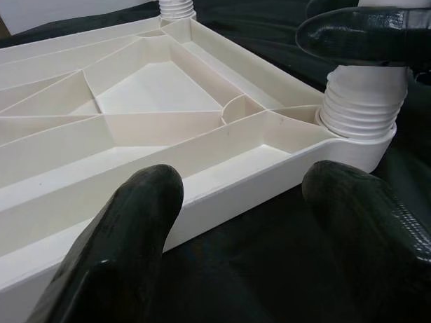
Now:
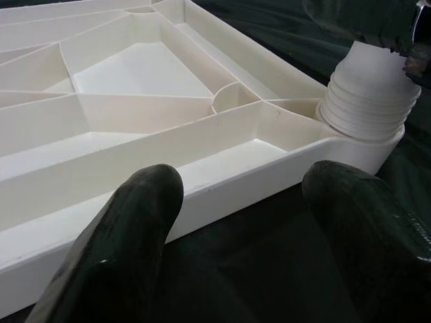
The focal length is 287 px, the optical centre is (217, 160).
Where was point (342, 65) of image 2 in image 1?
[336, 73]
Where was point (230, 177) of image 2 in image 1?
[241, 179]
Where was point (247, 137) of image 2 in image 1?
[255, 143]
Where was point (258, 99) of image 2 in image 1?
[263, 109]
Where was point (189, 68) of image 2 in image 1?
[199, 84]
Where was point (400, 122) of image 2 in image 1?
[391, 121]
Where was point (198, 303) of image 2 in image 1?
[220, 290]
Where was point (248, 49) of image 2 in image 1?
[252, 63]
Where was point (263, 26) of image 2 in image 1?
[265, 40]
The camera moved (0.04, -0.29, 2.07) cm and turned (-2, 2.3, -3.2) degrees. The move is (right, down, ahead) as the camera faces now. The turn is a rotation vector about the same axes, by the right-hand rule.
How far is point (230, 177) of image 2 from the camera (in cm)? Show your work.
Same point in image 1: (241, 179)
Lens distortion: small
Corrected for the turn = (241, 179) rotated by (2, -2.3, 3.2) degrees = (229, 170)
Disparity in y = 170 − 177 = -7 px, too small to triangulate
Depth by eye ≈ 13.5 cm
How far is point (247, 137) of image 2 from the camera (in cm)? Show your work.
Same point in image 1: (255, 143)
Lens distortion: small
Corrected for the turn = (255, 143) rotated by (2, -2.3, 3.2) degrees = (245, 135)
Disparity in x = 245 − 247 = -2 px, too small to triangulate
Depth by eye ≈ 19.7 cm
